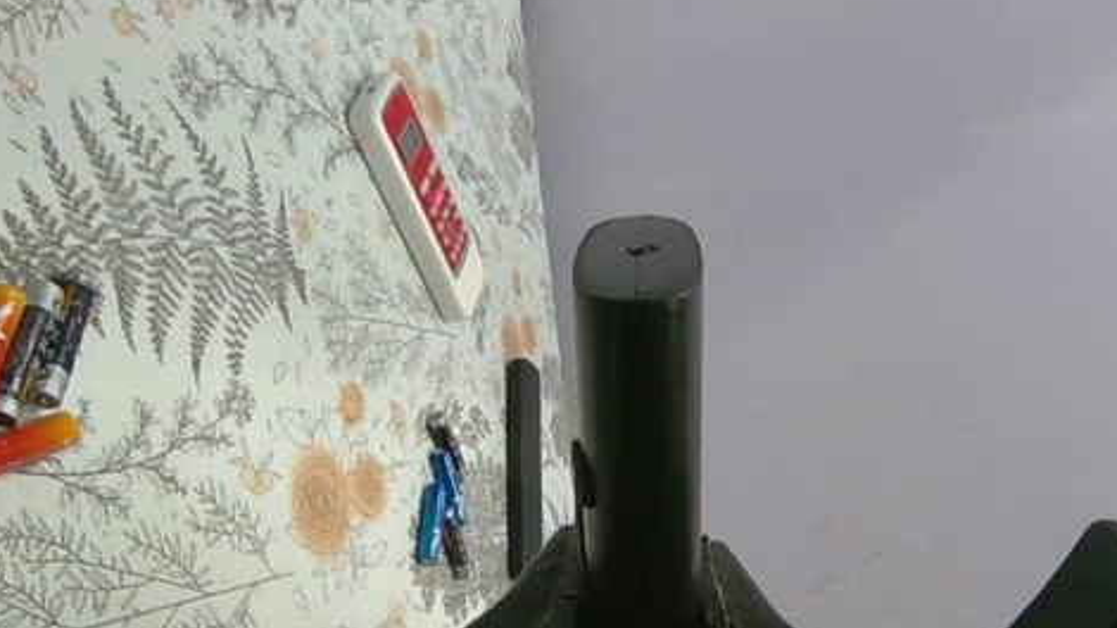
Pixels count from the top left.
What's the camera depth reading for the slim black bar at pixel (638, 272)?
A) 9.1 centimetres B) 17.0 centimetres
A) 9.1 centimetres
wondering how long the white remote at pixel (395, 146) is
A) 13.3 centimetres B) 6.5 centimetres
A) 13.3 centimetres
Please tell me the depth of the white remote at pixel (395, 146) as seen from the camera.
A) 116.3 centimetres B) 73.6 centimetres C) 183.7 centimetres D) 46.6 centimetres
D) 46.6 centimetres
